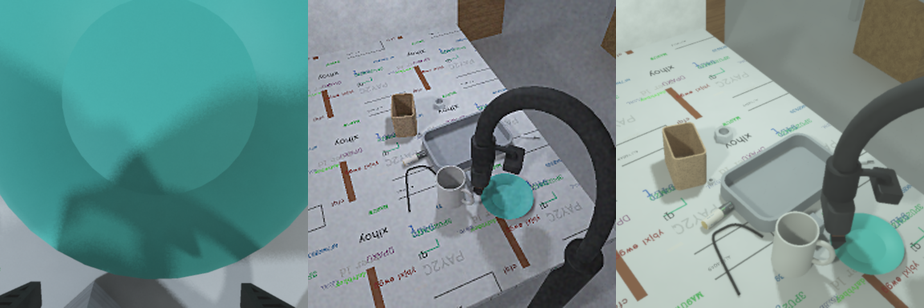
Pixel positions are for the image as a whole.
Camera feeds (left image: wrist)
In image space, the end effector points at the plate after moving up.
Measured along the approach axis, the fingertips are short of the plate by 3 centimeters.
